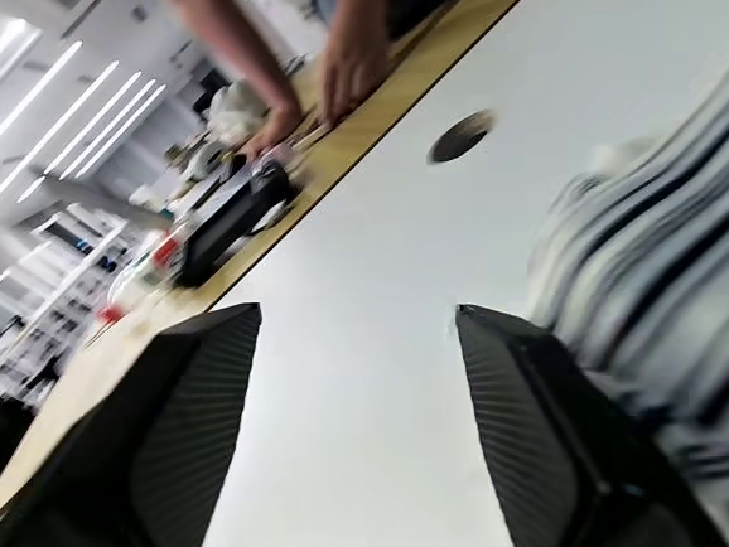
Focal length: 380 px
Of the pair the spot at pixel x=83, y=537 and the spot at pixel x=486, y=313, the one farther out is the spot at pixel x=486, y=313.
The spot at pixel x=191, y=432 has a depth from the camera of 6.5 cm.
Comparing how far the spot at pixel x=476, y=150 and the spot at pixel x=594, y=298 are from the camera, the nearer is the spot at pixel x=594, y=298.
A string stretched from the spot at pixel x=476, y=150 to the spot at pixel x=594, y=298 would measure 16.1 cm.
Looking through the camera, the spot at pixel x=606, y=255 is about 13.6 cm away.
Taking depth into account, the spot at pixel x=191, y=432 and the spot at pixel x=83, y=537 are 2.0 cm apart.
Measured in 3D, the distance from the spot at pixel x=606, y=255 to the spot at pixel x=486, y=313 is 8.0 cm.
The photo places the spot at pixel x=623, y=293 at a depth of 12.4 cm.
